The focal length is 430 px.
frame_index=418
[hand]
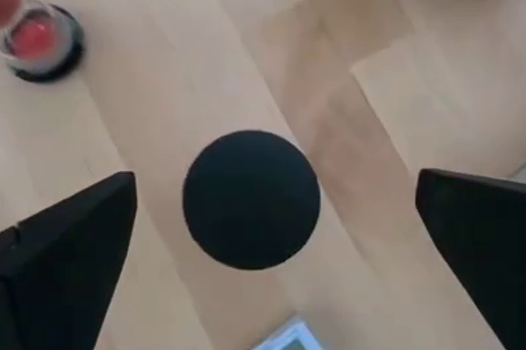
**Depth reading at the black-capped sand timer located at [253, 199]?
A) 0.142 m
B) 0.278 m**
A) 0.142 m

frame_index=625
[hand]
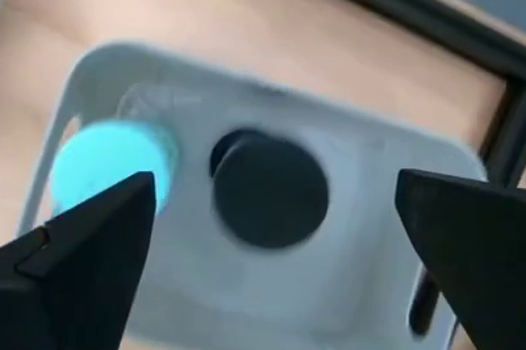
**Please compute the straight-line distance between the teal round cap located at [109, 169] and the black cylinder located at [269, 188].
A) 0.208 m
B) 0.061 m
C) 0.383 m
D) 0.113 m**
B) 0.061 m

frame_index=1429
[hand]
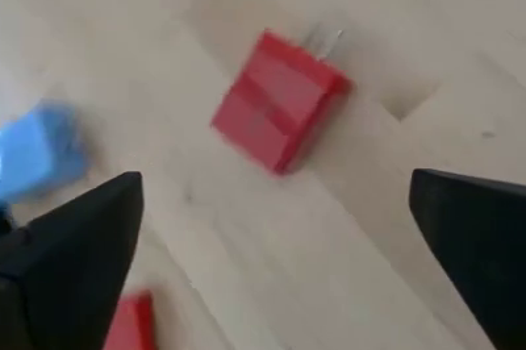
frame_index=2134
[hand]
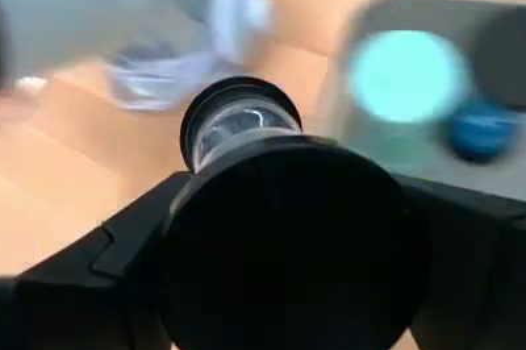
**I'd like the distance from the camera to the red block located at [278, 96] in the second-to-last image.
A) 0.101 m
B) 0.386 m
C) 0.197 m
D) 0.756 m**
C) 0.197 m

